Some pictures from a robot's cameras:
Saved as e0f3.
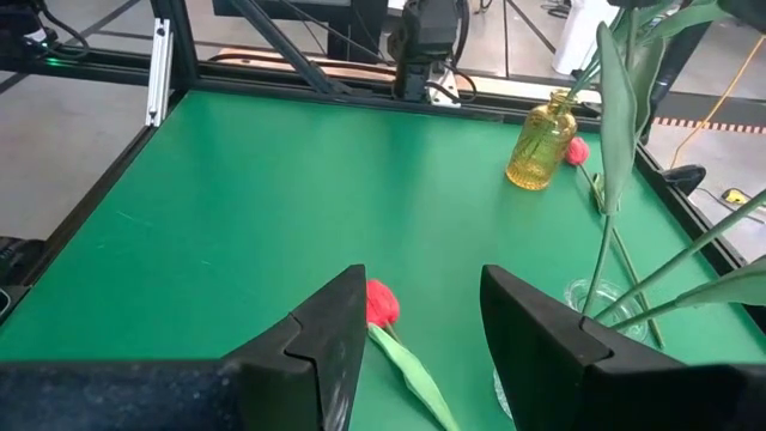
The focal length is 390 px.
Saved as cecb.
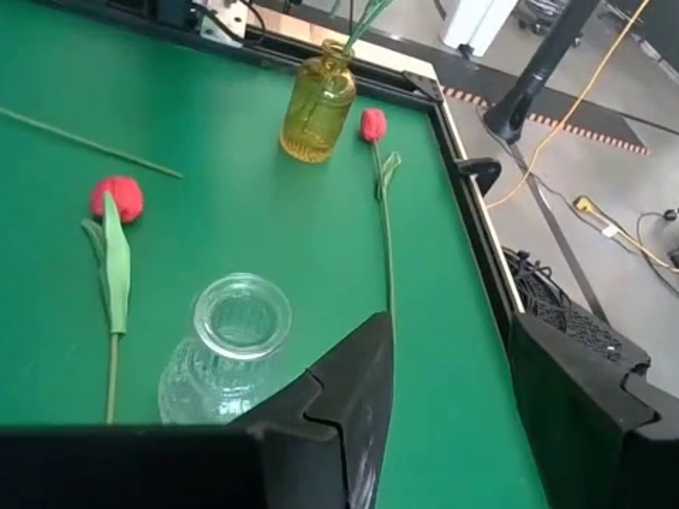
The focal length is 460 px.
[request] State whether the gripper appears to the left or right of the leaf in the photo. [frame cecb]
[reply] Right
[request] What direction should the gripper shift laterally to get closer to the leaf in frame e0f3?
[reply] Right
